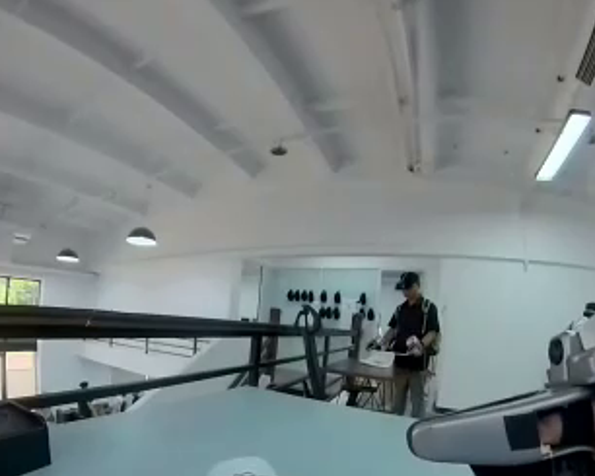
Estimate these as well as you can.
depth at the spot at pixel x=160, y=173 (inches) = 189.0
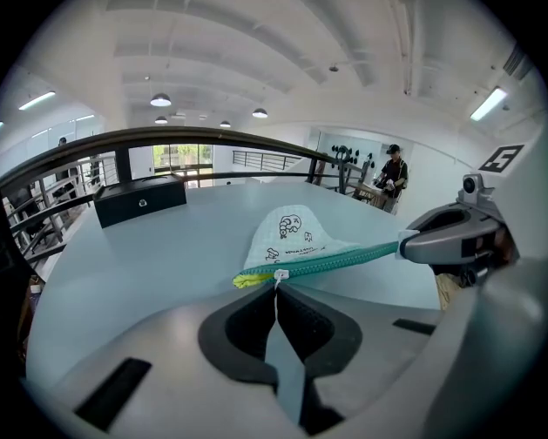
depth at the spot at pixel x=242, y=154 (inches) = 240.2
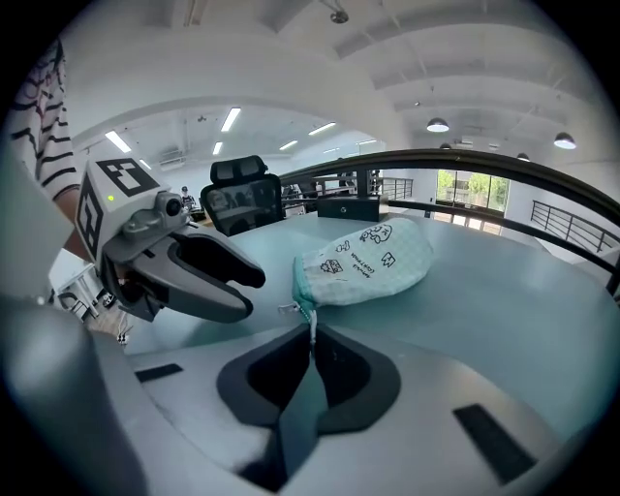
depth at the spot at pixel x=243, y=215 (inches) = 36.0
